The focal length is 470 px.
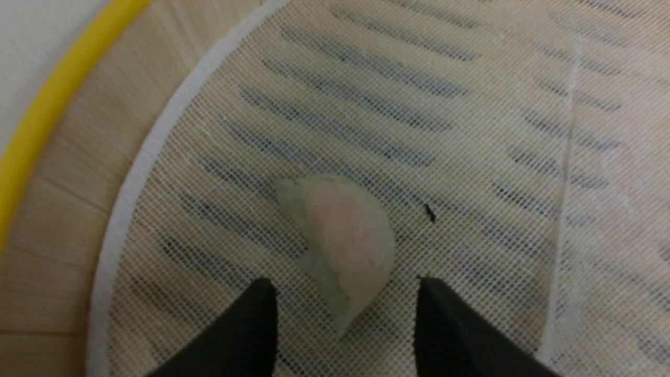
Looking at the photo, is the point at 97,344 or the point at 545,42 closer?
the point at 97,344

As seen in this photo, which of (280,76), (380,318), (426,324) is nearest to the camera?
(426,324)

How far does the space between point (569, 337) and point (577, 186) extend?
45mm

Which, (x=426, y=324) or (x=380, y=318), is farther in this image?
(x=380, y=318)

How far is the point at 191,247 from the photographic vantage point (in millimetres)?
136

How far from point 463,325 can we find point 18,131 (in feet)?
0.343

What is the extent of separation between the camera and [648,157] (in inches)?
5.72

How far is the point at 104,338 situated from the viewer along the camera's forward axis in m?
0.126

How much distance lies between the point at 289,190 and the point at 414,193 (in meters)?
0.038

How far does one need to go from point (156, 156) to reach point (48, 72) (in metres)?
0.035

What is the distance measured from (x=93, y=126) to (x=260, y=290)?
0.205 feet

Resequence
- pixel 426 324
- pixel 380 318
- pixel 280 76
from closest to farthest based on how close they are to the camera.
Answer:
pixel 426 324 → pixel 380 318 → pixel 280 76

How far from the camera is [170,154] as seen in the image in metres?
0.145

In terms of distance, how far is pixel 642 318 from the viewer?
125 millimetres

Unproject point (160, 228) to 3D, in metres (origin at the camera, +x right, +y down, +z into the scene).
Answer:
(-0.051, 0.010, 0.138)

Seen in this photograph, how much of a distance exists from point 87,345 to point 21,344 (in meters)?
0.021

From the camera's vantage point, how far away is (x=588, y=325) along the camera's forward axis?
0.412 feet

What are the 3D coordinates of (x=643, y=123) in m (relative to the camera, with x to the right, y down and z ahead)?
(0.097, -0.022, 0.150)

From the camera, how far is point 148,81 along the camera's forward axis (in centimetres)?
13.7

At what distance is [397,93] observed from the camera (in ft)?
0.513

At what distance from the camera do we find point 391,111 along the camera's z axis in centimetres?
15.4

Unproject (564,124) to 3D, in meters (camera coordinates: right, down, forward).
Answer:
(0.072, -0.022, 0.152)

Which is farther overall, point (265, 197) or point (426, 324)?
point (265, 197)
